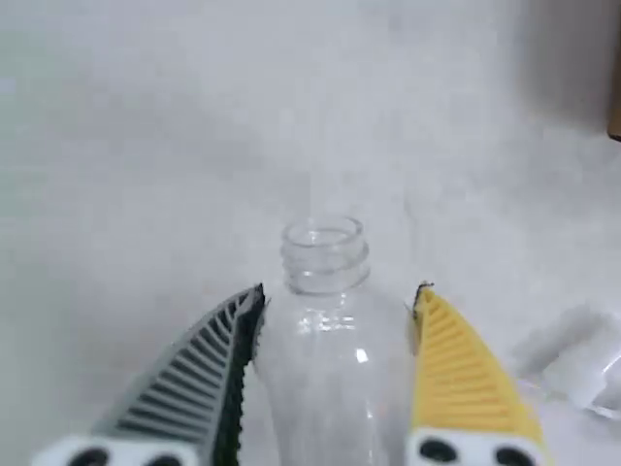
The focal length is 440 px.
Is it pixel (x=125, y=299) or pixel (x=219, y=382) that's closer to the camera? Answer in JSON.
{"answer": "pixel (x=219, y=382)"}

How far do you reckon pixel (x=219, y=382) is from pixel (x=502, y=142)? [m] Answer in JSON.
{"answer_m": 0.151}

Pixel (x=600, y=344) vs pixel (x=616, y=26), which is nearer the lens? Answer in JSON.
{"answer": "pixel (x=616, y=26)"}

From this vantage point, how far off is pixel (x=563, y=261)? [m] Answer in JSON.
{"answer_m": 0.200}

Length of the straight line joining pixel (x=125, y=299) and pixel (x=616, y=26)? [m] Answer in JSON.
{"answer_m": 0.240}

